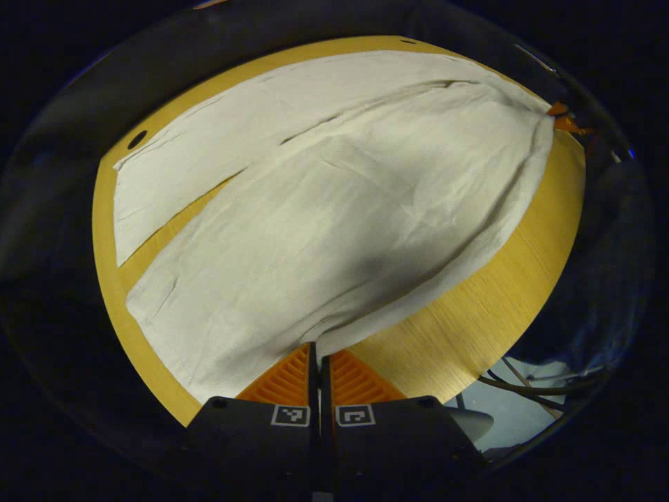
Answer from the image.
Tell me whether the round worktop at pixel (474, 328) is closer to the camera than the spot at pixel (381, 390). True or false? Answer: False.
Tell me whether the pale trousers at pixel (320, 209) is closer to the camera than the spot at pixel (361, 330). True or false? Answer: False.
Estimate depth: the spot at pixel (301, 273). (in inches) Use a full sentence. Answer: From where the picture was taken, the spot at pixel (301, 273) is about 5.8 in away.
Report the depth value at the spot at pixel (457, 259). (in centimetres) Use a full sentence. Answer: Seen from the camera, the spot at pixel (457, 259) lies at a depth of 13.5 cm.
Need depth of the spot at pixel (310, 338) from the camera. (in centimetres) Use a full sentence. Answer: In camera coordinates, the spot at pixel (310, 338) has a depth of 13.3 cm.
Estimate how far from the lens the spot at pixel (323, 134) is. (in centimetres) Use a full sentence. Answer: From the viewpoint of this photo, the spot at pixel (323, 134) is 18.0 cm away.
